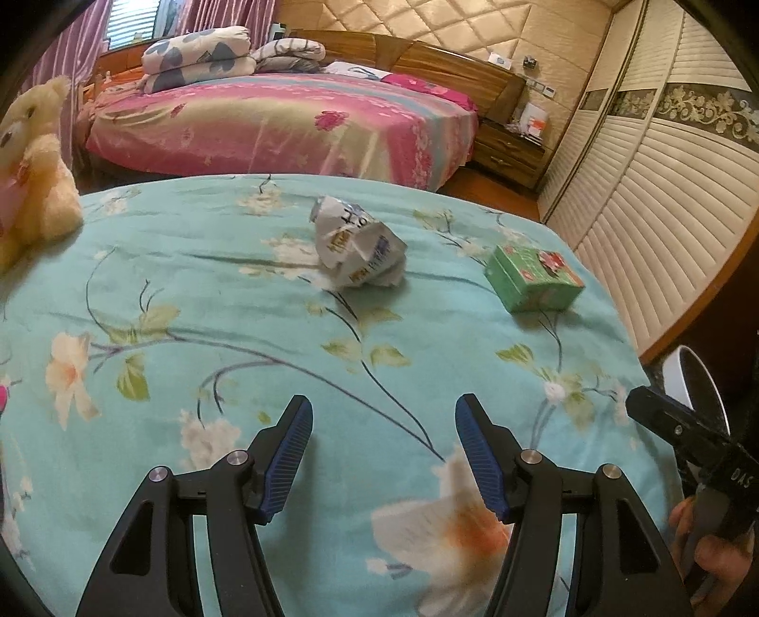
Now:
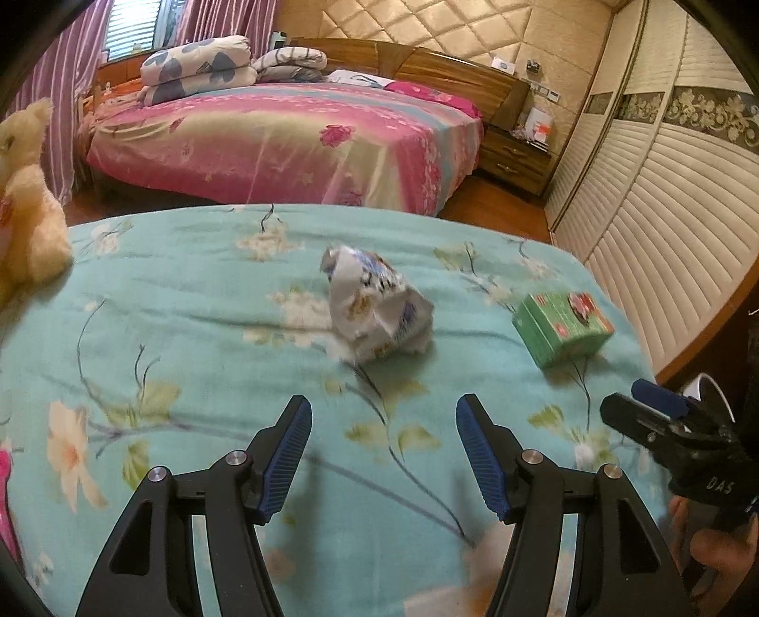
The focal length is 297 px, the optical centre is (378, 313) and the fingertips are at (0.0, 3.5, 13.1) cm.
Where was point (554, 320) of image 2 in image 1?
[521, 267]
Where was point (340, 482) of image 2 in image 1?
[317, 386]
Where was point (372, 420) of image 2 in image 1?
[348, 337]
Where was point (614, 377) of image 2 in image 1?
[587, 332]
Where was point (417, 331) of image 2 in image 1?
[390, 264]
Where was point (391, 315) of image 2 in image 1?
[366, 245]
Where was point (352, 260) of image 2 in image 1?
[335, 202]
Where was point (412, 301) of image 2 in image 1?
[385, 236]
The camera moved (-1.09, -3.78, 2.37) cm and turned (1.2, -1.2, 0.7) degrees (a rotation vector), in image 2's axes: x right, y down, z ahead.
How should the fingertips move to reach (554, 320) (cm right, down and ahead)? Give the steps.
In image 1: (521, 267)
Lens distortion: too large to triangulate
Depth ≈ 18.9 cm
Right of the camera ≈ 12.9 cm
Down from the camera ≈ 0.5 cm
From the fingertips = (right, down, depth) − fingertips = (12.9, 0.5, 18.9) − (0.0, 3.5, 13.1) = (12.9, -3.0, 5.8) cm
Is that point where the fingertips would close? no
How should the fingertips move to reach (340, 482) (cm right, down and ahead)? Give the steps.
In image 1: (317, 386)
Lens distortion: too large to triangulate
Depth ≈ 12.0 cm
Right of the camera ≈ -1.7 cm
Down from the camera ≈ 7.8 cm
From the fingertips = (right, down, depth) − fingertips = (-1.7, 7.8, 12.0) − (0.0, 3.5, 13.1) = (-1.7, 4.3, -1.1) cm
Is that point where the fingertips would close? no
